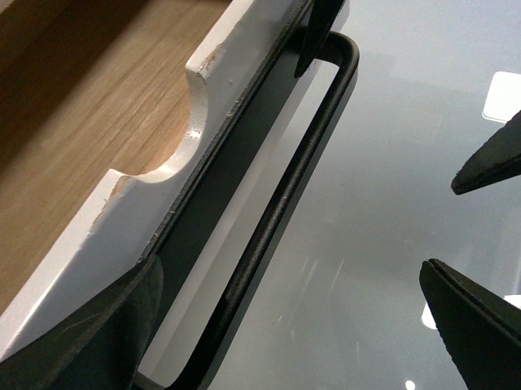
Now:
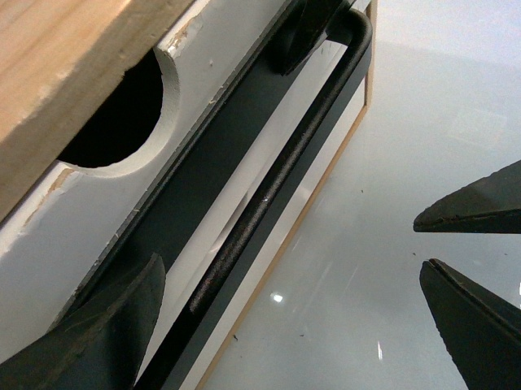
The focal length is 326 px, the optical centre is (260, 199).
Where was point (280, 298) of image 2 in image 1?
hidden
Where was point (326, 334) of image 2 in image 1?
[219, 259]
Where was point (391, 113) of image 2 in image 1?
hidden
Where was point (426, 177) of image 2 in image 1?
[296, 136]
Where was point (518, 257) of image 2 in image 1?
[357, 185]
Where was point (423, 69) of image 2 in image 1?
hidden
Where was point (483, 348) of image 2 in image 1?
on the gripper
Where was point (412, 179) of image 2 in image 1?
[286, 138]
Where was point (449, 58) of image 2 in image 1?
hidden
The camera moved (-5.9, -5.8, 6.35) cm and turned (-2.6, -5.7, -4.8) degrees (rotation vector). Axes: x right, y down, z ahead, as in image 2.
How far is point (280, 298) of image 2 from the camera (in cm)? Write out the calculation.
Match in image 1: hidden, so can't triangulate
Depth by eye: about 25.2 cm
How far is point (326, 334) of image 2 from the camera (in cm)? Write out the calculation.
Match in image 1: (219, 259)
Lens distortion: small
Without the rotation = (219, 259) rotated by (2.6, 5.7, 4.8) degrees = (248, 241)
Shift in y = 241 - 334 = -93 px
Pixels from centre = 241 - 199 = 42 px
Depth = (focal length * move down - pixels from centre * move ahead) / shift = (326 * (-5.8) - 42 * 6.35) / (-93) = (-1890.8 - 266.7) / (-93) = -2157.5 / (-93) = 23.2 cm
